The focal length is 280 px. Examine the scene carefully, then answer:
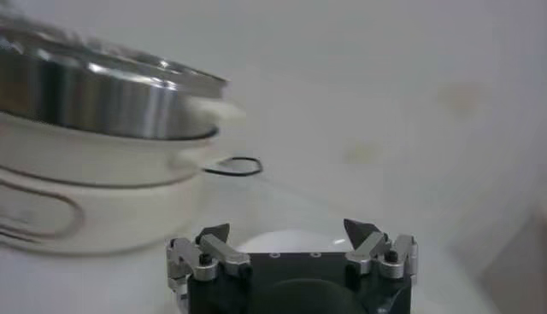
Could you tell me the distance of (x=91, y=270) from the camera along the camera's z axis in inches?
11.48

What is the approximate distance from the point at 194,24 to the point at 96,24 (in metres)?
0.273

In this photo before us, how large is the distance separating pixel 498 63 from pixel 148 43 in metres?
0.754

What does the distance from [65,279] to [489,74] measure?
0.701 meters

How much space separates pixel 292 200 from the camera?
65.5cm

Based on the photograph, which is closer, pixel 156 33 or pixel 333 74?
pixel 333 74

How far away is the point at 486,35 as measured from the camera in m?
0.505

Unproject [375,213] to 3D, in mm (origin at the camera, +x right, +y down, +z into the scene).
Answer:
(217, 112, 610)

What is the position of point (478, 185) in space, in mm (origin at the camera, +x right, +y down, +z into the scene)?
(397, 46, 547)

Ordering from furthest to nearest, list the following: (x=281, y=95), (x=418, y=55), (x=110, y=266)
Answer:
1. (x=281, y=95)
2. (x=418, y=55)
3. (x=110, y=266)

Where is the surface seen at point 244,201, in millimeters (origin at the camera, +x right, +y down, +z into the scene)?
(-67, 84, 596)

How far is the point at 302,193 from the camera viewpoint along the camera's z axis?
0.646 m

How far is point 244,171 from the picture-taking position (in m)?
0.674

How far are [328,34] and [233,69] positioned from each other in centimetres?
22.6

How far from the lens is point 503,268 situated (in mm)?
564

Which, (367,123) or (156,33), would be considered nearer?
(367,123)

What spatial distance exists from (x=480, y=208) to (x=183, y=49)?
73.7cm

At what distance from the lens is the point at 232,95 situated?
656 millimetres

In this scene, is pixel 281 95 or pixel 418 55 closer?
pixel 418 55

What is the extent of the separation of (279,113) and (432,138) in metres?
0.318

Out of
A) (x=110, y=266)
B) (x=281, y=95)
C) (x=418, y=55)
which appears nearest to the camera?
(x=110, y=266)

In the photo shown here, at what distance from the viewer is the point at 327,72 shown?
1.935 ft

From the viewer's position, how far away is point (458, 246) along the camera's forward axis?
57.7 cm
